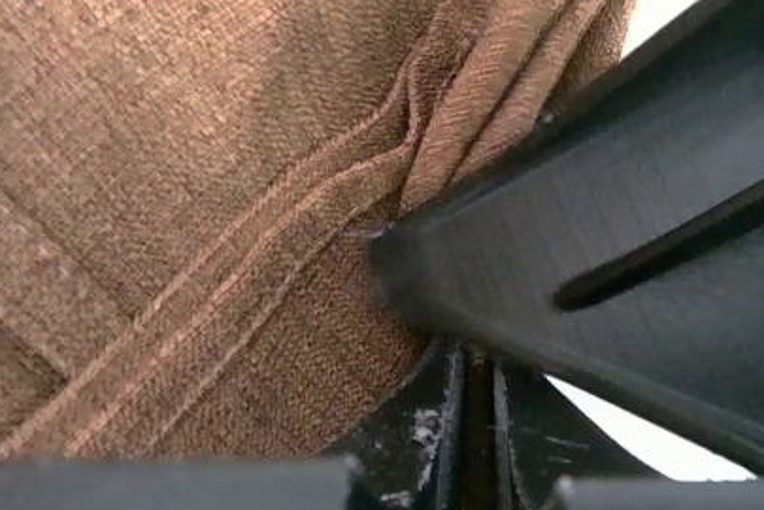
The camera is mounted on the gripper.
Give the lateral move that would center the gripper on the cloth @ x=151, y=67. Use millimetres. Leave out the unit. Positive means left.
44
